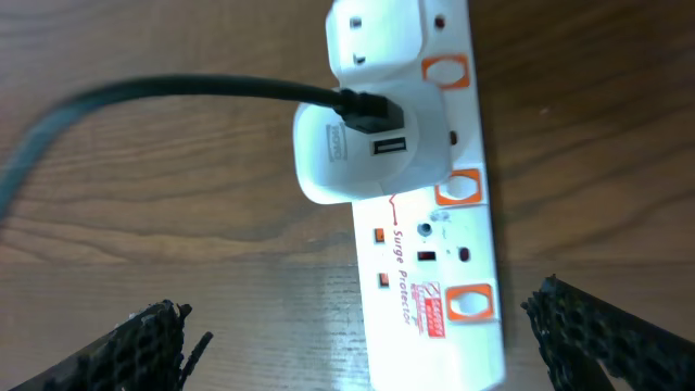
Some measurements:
Along the camera's viewing axis, the surface at (x=27, y=78) is 30.8 centimetres out.
The surface at (x=141, y=240) lies at roughly 26.6 centimetres from the camera.
The surface at (x=98, y=200) has a depth from the camera of 28.1 centimetres.
